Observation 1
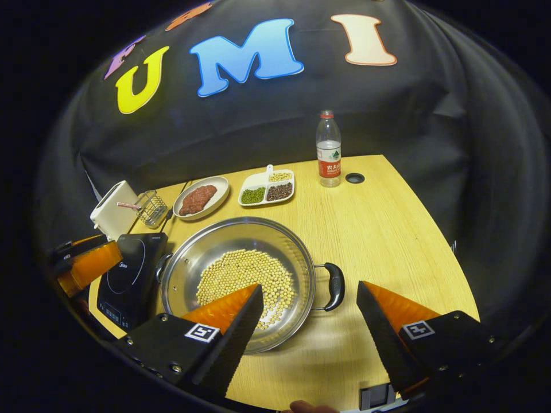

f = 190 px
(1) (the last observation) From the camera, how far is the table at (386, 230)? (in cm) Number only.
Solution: 32.0
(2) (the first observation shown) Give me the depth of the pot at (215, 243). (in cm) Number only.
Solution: 36.4
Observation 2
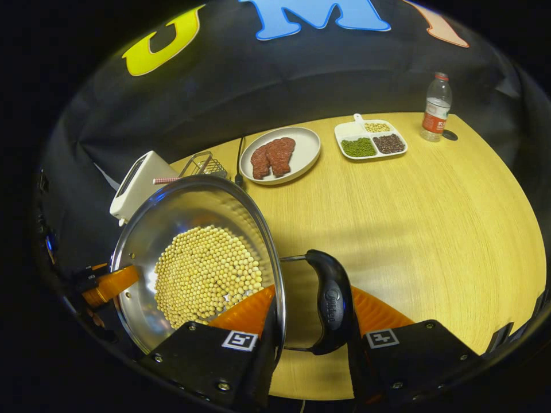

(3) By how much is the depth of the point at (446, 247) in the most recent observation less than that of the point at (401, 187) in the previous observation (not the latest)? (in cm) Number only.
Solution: 21.9
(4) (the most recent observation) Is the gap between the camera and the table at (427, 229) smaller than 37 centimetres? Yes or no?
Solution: Yes.
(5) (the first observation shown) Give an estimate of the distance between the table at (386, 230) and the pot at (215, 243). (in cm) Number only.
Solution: 35.4
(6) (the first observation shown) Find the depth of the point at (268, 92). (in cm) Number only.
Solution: 46.7
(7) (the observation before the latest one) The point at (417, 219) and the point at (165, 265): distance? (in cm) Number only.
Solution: 55.8
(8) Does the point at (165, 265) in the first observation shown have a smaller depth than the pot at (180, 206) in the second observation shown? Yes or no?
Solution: No.
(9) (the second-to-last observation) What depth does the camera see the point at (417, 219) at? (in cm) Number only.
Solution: 31.5
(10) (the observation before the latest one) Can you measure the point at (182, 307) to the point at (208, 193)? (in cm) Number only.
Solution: 40.9
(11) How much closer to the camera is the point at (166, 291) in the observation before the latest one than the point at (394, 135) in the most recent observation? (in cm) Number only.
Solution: 9.1
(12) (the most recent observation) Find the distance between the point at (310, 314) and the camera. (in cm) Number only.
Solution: 22.0
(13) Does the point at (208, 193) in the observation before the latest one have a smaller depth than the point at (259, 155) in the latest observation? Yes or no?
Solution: No.
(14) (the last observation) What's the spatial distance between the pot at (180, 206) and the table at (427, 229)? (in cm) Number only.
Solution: 37.4
